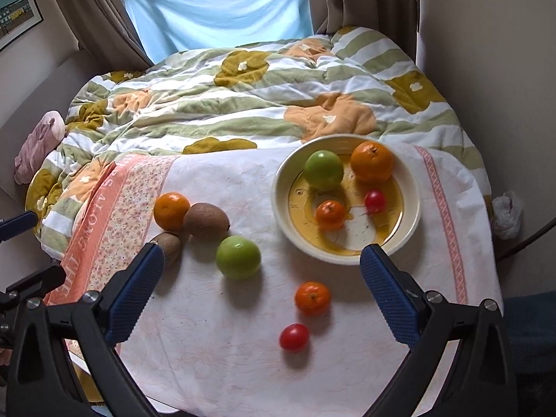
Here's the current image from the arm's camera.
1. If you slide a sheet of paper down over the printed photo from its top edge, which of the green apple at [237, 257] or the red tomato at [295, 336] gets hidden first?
the green apple
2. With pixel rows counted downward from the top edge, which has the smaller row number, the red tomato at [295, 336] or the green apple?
the green apple
